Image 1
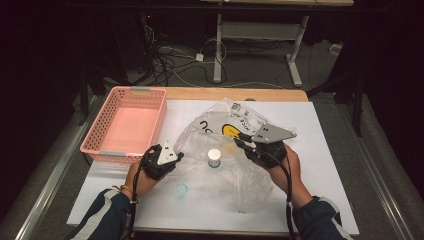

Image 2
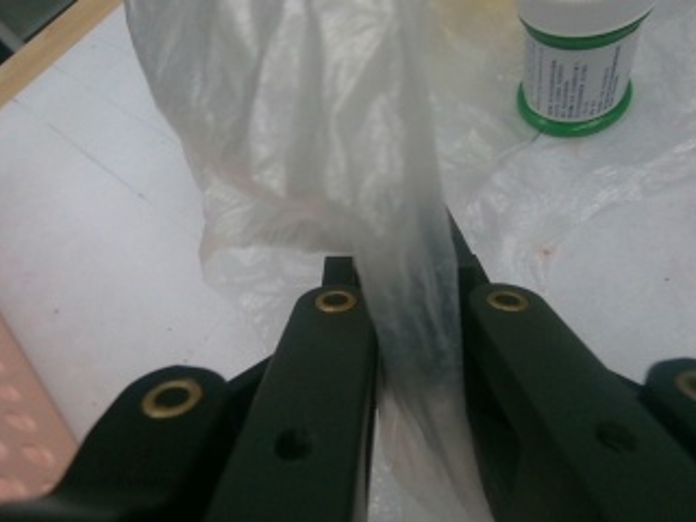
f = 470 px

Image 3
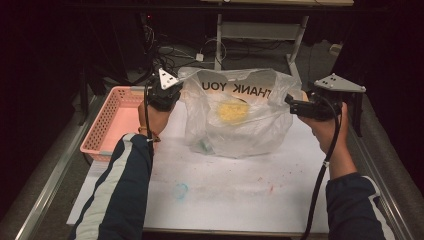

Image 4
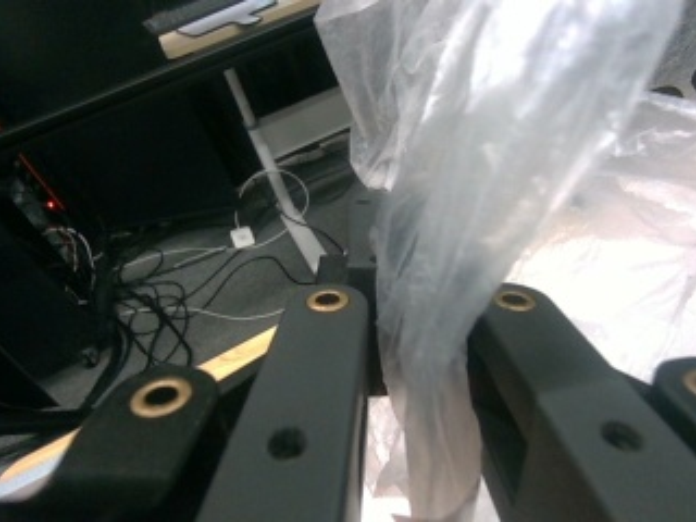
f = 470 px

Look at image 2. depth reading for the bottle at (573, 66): 14.1 cm
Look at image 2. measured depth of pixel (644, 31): 17.4 cm
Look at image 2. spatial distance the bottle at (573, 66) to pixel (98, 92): 24.8 cm
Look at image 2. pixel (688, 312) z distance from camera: 12.6 cm
